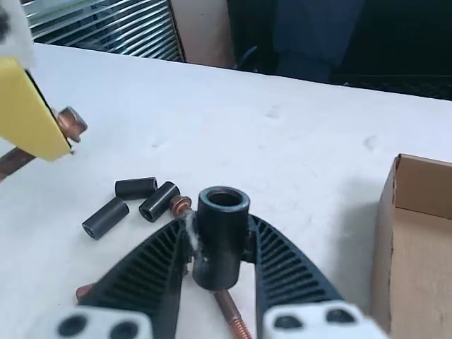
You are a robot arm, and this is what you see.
The true width of the black sleeve is 23 mm.
At its longest, the black sleeve measures roughly 42 mm.
